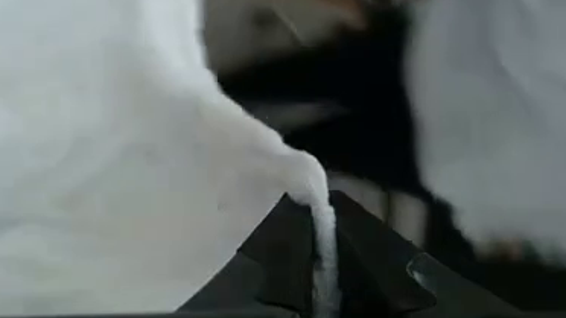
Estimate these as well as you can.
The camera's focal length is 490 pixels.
**hey which is further back, pixel (390, 289) or pixel (343, 282)**
My answer is pixel (343, 282).

**please estimate depth for pixel (259, 247)**
It's roughly 7.8 centimeters from the lens.

**I need to know: is pixel (210, 306) nearer the camera than pixel (271, 241) is?**
yes

**From the camera, how far is pixel (288, 279)?**
Roughly 6.8 centimeters from the viewpoint.

